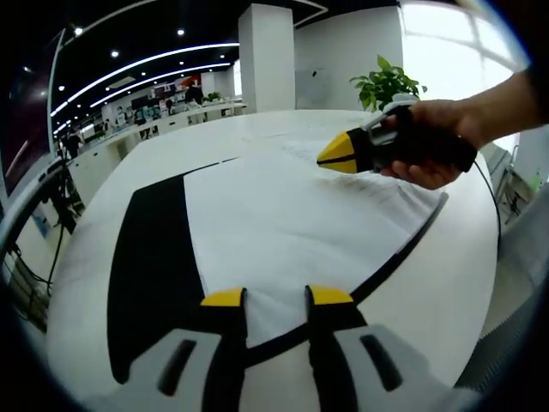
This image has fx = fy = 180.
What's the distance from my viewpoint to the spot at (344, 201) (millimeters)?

The depth is 198 millimeters.

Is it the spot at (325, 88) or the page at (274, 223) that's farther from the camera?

That's the spot at (325, 88).

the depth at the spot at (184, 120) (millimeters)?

Roughly 1831 millimeters.

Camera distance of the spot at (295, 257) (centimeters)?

About 14.5 centimeters from the camera.

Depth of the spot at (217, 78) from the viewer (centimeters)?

About 531.7 centimeters.

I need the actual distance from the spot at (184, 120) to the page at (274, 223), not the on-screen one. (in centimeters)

Roughly 227.0 centimeters.

